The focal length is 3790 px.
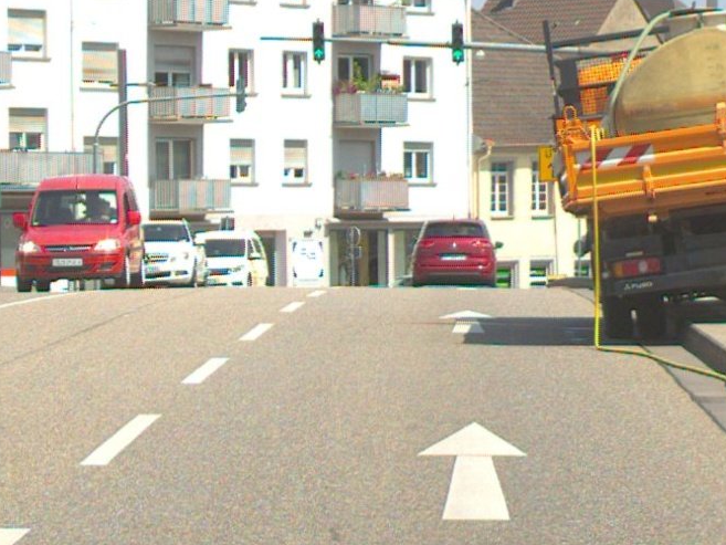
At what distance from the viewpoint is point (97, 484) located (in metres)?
16.4

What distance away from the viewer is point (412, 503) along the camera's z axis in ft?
50.9

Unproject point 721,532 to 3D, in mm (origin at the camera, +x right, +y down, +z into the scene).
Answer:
(1372, 985, 14587)

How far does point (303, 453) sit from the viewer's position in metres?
18.1

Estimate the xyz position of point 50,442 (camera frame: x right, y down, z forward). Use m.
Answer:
(-1.54, 0.83, 18.66)

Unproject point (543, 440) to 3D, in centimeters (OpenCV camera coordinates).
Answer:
(89, 83, 1892)

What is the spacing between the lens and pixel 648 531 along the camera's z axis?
47.9 feet

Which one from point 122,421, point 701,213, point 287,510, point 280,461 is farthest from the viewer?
point 701,213

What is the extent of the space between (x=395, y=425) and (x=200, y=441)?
1475 millimetres

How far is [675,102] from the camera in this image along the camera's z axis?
28.3m

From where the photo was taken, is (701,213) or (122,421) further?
(701,213)

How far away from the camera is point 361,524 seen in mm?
14672

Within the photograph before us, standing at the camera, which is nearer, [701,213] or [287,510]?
[287,510]

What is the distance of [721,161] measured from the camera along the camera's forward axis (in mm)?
27716

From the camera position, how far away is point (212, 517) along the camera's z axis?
15.1 meters

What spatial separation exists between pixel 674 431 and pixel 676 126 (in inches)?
352

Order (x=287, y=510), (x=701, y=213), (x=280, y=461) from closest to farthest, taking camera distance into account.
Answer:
(x=287, y=510) → (x=280, y=461) → (x=701, y=213)

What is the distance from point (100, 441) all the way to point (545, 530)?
14.8 feet

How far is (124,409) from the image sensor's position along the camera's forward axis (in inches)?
824

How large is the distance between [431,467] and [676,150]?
10.7 meters

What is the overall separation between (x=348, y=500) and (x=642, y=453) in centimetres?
280

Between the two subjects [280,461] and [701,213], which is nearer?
[280,461]

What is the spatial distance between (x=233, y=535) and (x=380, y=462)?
3.27m
